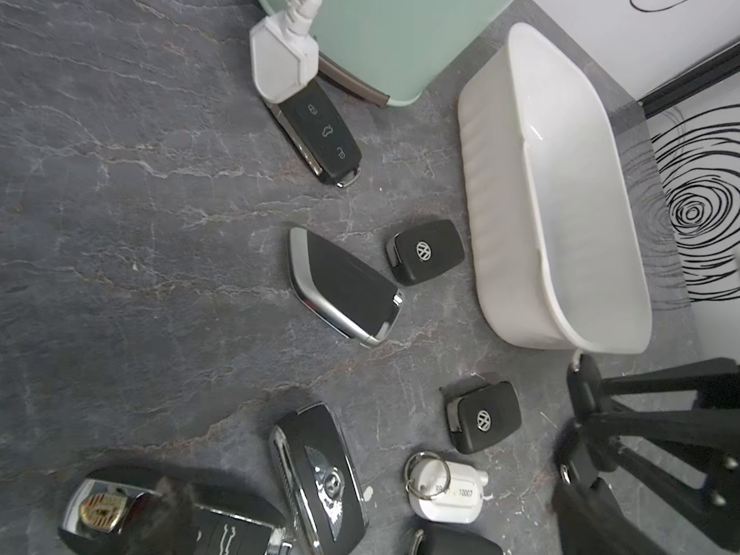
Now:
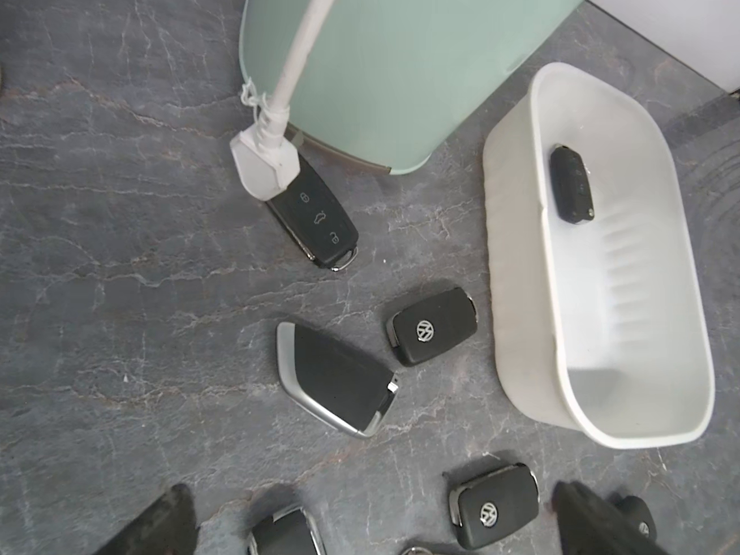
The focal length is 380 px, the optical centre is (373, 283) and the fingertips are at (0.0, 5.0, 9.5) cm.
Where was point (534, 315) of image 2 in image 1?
[518, 236]
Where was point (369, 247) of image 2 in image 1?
[366, 174]
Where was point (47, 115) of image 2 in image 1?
out of view
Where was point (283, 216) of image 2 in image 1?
[290, 126]
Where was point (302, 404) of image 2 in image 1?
[316, 309]
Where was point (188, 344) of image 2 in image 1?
[199, 240]
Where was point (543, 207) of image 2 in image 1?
[524, 140]
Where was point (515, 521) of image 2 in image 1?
[504, 428]
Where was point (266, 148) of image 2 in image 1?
[293, 35]
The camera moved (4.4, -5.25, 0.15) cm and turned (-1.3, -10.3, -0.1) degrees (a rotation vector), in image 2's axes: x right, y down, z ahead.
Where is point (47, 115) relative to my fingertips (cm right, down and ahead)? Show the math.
Same point in image 1: out of view, so can't triangulate
Estimated depth ≈ 18.5 cm
Right of the camera ≈ -15.9 cm
Down from the camera ≈ -7.7 cm
From the fingertips = (right, down, depth) - fingertips = (-15.9, -7.7, 18.5) - (0.0, 5.0, 9.5) = (-15.9, -12.7, 9.0) cm
Would the fingertips close on that exact spot? no
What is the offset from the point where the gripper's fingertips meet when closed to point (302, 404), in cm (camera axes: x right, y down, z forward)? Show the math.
Same point in image 1: (316, 309)
Lens distortion: small
Corrected for the turn = (316, 309) rotated by (1.3, 10.3, 0.1) degrees = (385, 300)
Shift in y = 300 - 404 = -104 px
Pixels from centre = 300 - 283 = 17 px
Depth = (focal length * move down - pixels from centre * move ahead) / shift = (380 * (-5.25) - 17 * 0.15) / (-104) = (-1995 - 2.55) / (-104) = -1997.55 / (-104) = 19.2 cm
Right of the camera ≈ -3.6 cm
Down from the camera ≈ 5.7 cm
From the fingertips = (right, down, depth) - fingertips = (-3.6, 5.7, 19.2) - (0.0, 5.0, 9.5) = (-3.6, 0.7, 9.7) cm
Would the fingertips close on that exact spot? no
